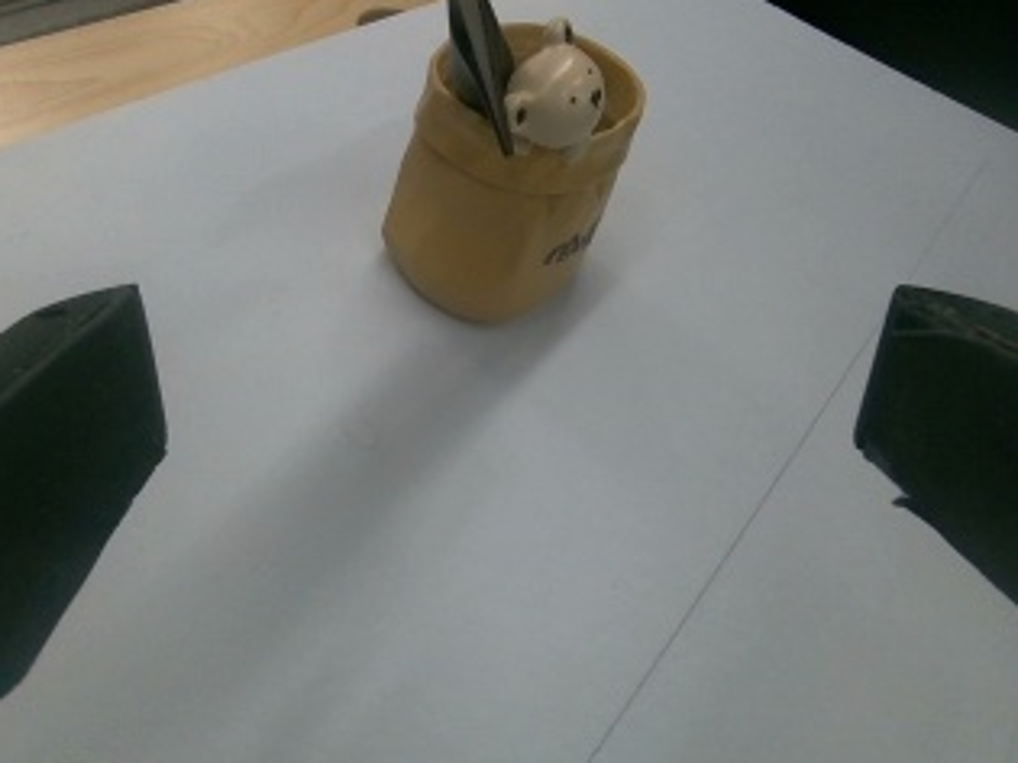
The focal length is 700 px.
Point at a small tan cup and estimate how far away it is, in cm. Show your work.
Location: (492, 221)
Endpoints: (412, 141), (605, 206)
Span in the image = √((605 - 412)² + (206 - 141)²) = 204 px
Actual span ≈ 6.9 cm
Depth = focal length · actual span / span in the image = 700 · 6.9 / 204 = 23.7 cm
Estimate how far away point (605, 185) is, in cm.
23.7
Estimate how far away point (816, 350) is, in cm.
29.1
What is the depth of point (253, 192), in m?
0.284
